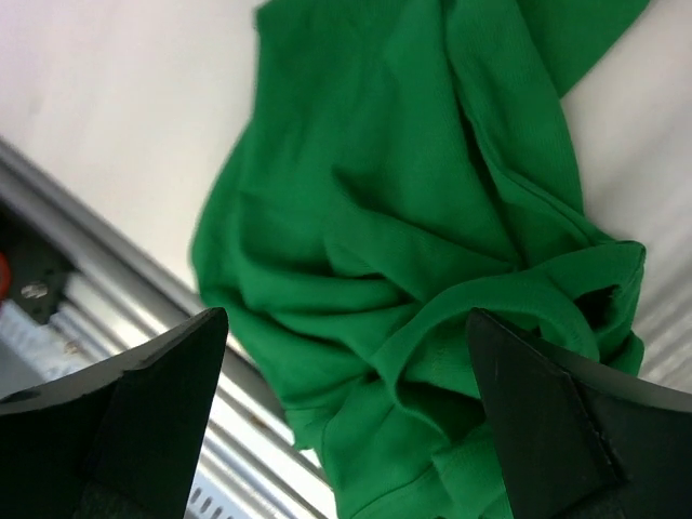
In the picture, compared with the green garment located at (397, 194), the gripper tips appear lower.
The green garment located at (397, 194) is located 8.2 cm from the end effector's fingertips.
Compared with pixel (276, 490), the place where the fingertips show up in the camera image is higher.
